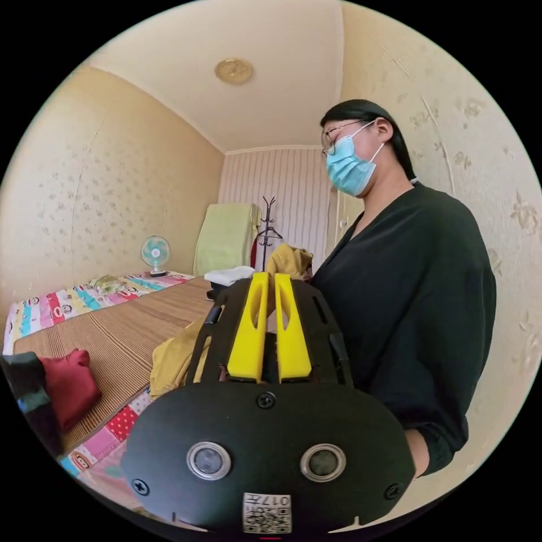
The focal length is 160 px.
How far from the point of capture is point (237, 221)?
2.59 meters

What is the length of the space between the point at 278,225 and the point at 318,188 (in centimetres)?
102.4

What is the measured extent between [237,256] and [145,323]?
6.377 ft

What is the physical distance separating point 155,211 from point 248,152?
7.116ft

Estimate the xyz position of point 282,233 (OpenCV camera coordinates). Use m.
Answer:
(0.158, -0.790, 2.812)

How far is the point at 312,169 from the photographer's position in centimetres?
249.6

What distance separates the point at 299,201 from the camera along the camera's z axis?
265.3 cm

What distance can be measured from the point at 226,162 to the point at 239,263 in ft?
7.28

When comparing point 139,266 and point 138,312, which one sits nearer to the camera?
point 138,312

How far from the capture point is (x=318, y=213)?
8.610 feet

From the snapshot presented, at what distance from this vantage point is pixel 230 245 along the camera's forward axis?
258.4 cm

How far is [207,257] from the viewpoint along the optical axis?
262.8 centimetres

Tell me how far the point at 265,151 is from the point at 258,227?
161.1 centimetres

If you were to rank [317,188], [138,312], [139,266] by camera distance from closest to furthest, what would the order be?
1. [138,312]
2. [139,266]
3. [317,188]

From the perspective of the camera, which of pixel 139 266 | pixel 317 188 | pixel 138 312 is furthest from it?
pixel 317 188

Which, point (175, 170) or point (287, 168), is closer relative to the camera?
point (175, 170)

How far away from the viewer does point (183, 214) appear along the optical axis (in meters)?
2.22

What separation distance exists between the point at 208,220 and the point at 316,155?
7.803 ft

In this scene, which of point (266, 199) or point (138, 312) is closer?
point (138, 312)

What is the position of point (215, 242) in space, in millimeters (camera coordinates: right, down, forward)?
(-1018, -601, 2616)

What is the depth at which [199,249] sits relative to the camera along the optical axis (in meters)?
2.65

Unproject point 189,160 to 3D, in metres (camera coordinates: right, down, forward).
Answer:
(-1.394, -1.941, 1.989)

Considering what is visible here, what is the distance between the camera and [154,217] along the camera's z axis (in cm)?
172.8
